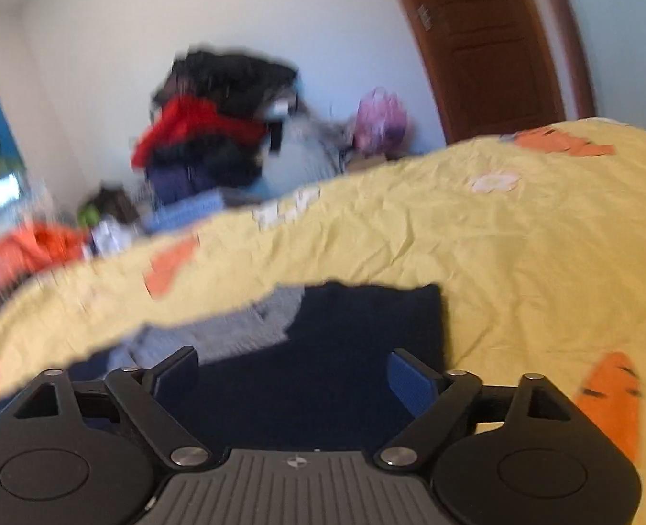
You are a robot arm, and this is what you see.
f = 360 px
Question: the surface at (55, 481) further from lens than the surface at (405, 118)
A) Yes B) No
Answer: B

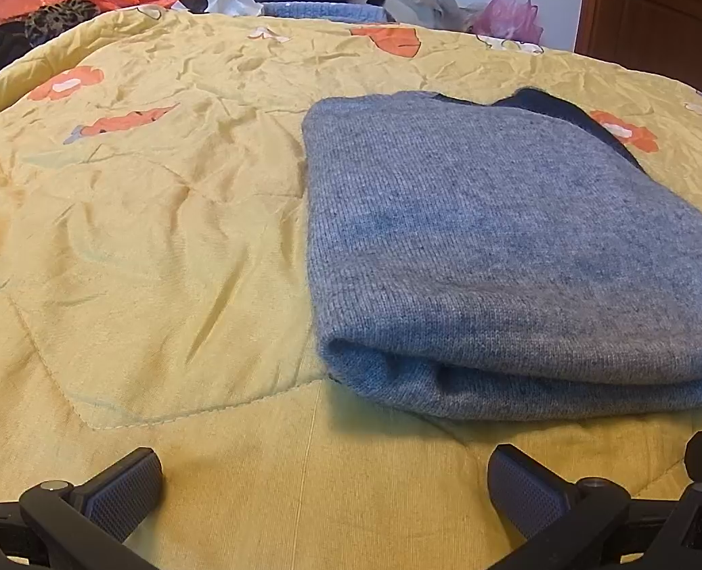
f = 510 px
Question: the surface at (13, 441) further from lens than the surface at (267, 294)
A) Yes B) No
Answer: B

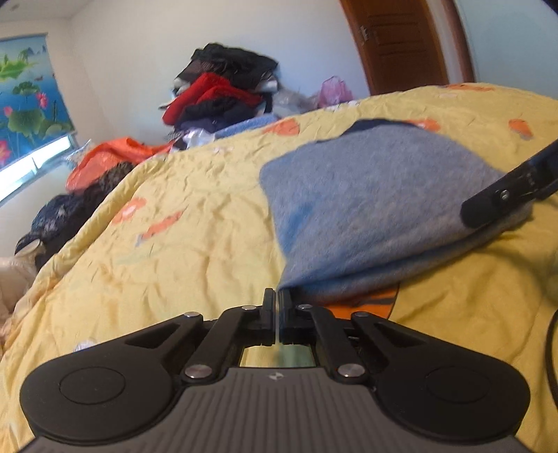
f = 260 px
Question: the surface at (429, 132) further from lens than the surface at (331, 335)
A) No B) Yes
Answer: B

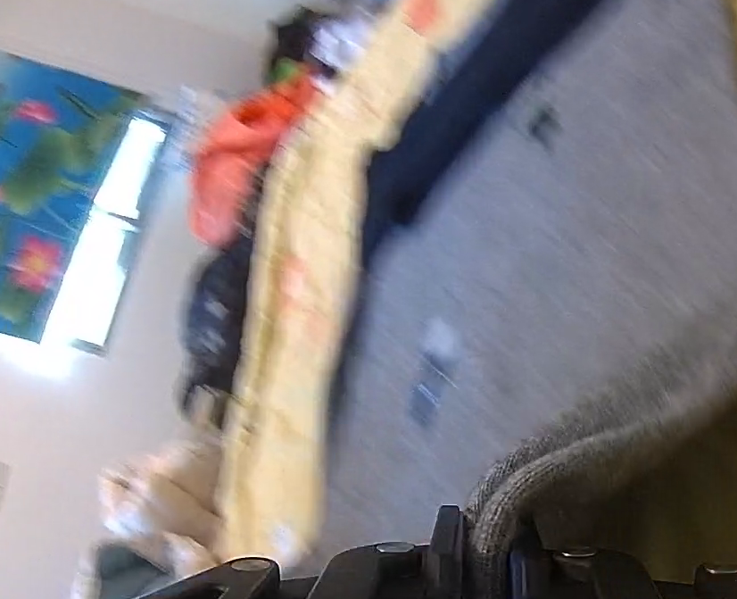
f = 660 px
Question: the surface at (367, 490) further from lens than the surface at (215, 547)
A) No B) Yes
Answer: A

